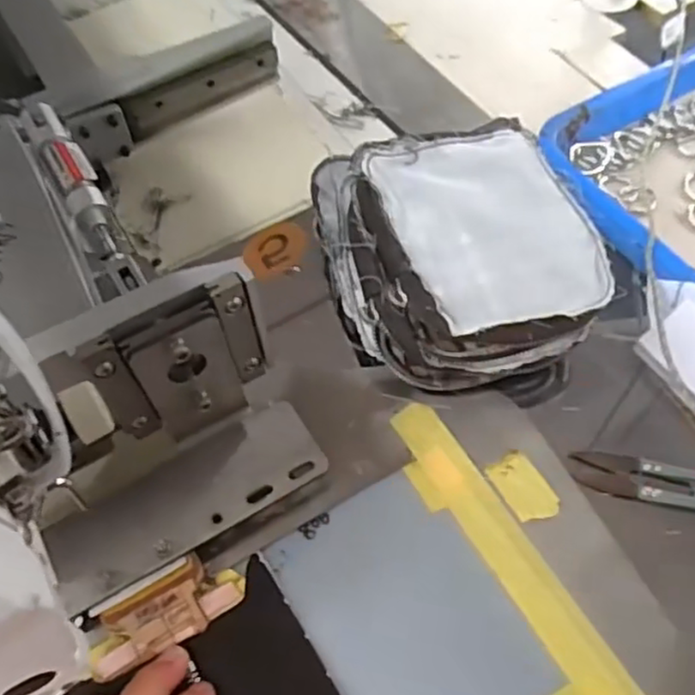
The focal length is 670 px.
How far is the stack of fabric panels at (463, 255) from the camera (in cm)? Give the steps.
Opposite edges: (335, 311), (603, 240)
Actual span ≈ 16.9 cm
Apparent span = √((603 − 335)² + (311 − 240)²) = 277 px
Depth = focal length × actual span / apparent span = 670 × 16.9 / 277 = 40.9 cm
